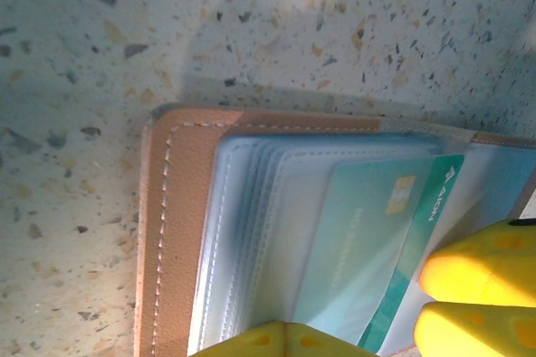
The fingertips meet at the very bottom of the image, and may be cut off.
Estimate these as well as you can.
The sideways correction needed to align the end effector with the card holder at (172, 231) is 0.022 m to the left.
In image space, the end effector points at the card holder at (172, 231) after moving up.
